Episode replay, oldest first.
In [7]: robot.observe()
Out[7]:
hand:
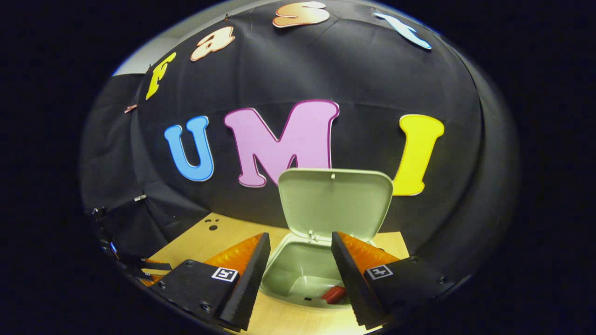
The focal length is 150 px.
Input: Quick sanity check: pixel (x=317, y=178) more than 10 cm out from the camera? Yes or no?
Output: yes
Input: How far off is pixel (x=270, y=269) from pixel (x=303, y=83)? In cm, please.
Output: about 47.5 cm
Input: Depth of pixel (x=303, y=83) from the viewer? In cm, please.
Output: about 33.6 cm
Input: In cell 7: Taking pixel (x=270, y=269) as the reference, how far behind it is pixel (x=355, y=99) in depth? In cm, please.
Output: about 11.8 cm
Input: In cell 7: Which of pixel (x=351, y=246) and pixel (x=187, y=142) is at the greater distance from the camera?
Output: pixel (x=187, y=142)
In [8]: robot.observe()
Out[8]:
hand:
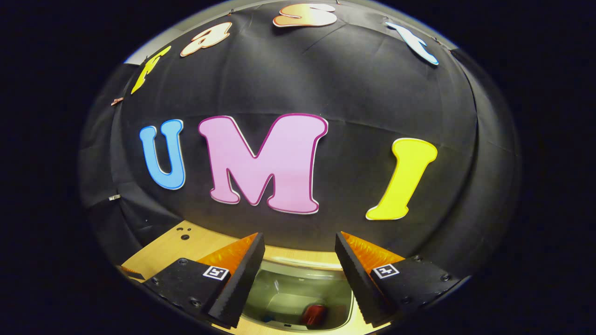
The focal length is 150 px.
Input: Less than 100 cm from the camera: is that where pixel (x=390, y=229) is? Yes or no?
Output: yes
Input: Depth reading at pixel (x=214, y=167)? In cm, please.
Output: about 39.2 cm
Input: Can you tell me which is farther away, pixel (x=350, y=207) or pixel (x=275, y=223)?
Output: pixel (x=275, y=223)
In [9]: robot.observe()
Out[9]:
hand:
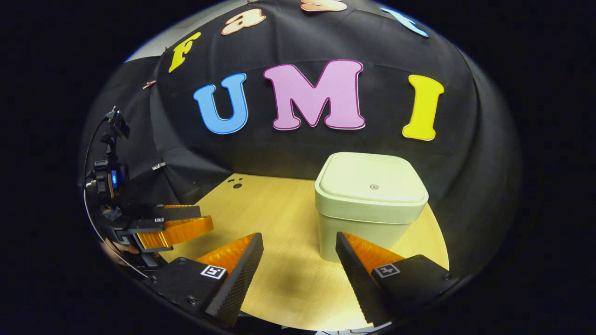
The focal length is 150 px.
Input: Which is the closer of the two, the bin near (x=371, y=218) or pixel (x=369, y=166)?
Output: the bin near (x=371, y=218)
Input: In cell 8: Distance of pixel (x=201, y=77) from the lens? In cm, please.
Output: about 29.6 cm
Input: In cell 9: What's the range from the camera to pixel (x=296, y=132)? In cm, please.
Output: about 58.7 cm
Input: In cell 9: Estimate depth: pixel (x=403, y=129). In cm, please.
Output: about 44.6 cm
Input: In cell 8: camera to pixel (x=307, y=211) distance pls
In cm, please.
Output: about 41.6 cm
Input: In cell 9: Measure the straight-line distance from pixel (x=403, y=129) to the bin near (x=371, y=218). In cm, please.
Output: about 45.4 cm
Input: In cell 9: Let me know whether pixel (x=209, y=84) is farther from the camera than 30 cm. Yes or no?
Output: yes
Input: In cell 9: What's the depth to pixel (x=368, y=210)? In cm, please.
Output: about 19.0 cm
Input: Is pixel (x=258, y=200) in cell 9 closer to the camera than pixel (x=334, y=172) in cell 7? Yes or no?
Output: no
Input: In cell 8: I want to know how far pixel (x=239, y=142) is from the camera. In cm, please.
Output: about 35.1 cm
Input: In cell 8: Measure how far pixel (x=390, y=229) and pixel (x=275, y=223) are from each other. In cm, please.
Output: about 41.3 cm
